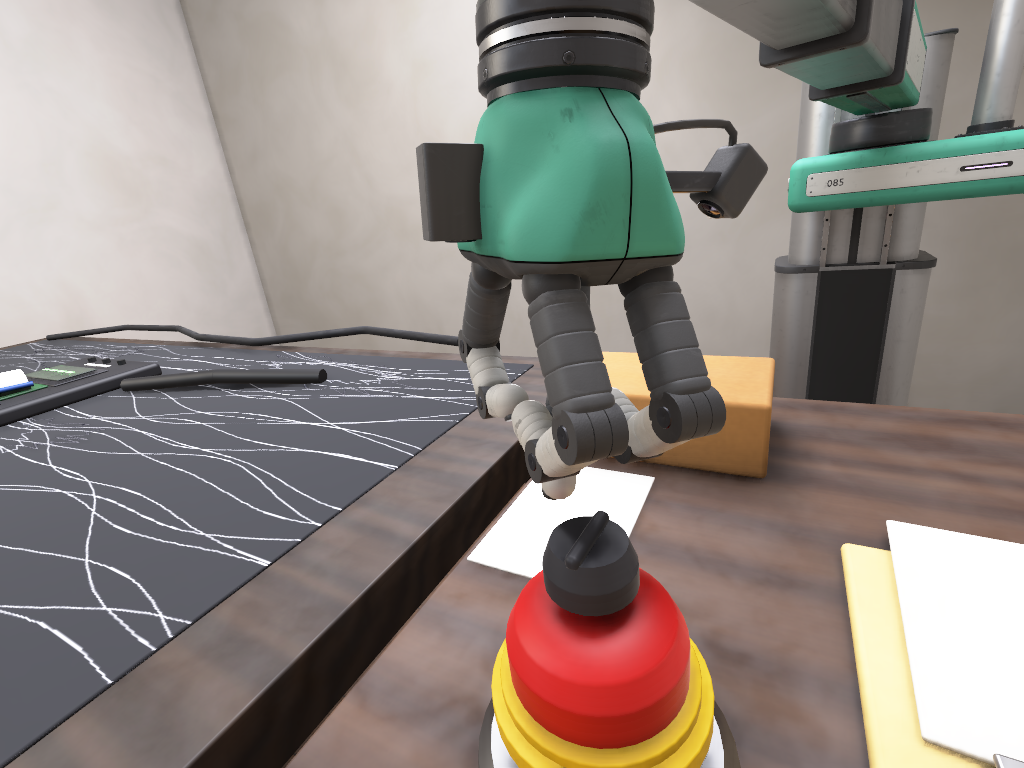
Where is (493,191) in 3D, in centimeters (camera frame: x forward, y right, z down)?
(15.8, -0.6, -6.3)

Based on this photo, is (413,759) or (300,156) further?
(300,156)

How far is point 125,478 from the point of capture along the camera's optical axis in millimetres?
475

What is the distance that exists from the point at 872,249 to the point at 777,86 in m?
0.896

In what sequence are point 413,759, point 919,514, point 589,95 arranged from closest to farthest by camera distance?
point 589,95
point 413,759
point 919,514

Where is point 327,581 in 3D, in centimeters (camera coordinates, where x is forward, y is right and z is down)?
(30.7, -11.7, 12.5)

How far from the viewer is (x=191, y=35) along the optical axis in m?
2.680

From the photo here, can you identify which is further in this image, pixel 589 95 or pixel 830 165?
pixel 830 165

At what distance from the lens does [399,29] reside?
6.930 ft

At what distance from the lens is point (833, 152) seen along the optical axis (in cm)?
85.9

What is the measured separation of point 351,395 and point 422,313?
6.709 ft

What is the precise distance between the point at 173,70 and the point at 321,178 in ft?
3.292

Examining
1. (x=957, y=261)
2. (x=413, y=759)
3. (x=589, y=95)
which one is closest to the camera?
(x=589, y=95)

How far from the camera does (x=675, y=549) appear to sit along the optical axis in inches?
11.75

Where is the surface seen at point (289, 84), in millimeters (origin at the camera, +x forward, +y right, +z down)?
(2489, -1142, -1537)

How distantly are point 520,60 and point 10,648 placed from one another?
1.339 feet

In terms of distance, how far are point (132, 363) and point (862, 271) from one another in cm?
144.0

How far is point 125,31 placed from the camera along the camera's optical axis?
2430 mm

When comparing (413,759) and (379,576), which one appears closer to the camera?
(413,759)

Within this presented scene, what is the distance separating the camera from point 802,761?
18.3cm

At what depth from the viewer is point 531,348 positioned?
237.6 centimetres

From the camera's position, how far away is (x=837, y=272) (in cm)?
105.2

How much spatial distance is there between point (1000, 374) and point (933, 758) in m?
2.022
